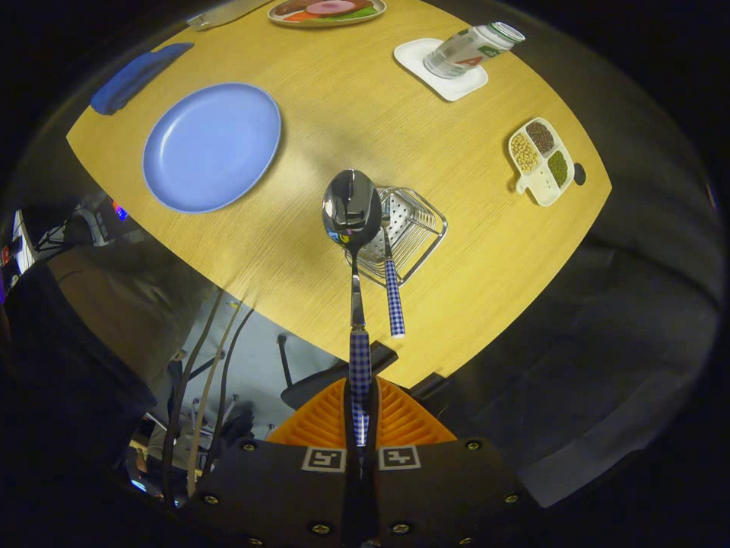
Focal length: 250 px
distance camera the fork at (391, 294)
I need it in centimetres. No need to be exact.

~24cm

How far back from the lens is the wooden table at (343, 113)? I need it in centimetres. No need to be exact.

~26cm

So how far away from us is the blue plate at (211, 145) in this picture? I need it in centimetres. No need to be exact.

~24cm

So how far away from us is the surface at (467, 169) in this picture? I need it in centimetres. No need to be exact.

~32cm

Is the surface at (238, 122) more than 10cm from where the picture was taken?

yes

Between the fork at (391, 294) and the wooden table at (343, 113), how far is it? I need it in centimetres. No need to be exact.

~27cm

